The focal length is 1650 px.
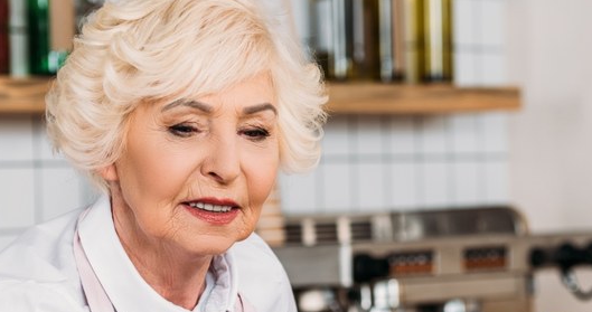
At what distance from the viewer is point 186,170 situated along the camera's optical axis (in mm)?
1738

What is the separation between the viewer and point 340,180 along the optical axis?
3422 millimetres

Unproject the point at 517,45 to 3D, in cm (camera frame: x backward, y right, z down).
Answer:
(-370, 50, -25)

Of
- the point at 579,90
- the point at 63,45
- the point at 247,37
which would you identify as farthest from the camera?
the point at 579,90

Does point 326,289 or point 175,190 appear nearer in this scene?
point 175,190

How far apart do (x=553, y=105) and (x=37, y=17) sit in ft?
4.16

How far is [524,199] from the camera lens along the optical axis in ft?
12.1

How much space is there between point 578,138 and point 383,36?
0.53m

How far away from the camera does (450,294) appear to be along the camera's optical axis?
121 inches

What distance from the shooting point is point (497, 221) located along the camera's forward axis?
3.39 metres

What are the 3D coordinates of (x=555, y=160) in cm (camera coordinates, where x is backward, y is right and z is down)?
(-360, 57, 1)

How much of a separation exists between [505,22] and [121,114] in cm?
211

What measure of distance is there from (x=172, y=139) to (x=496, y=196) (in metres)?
2.07

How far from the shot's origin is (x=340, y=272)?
281 centimetres

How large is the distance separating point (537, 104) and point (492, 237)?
0.60 m

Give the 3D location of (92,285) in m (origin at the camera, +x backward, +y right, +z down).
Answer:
(-1.76, -0.22, 0.14)

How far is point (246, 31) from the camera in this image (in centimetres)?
175

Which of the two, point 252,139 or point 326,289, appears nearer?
point 252,139

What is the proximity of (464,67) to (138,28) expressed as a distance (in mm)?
2001

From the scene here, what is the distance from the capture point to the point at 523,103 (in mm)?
3683

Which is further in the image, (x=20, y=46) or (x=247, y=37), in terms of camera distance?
(x=20, y=46)

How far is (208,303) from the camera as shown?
1913 millimetres

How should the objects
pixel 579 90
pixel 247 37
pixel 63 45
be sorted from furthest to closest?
1. pixel 579 90
2. pixel 63 45
3. pixel 247 37
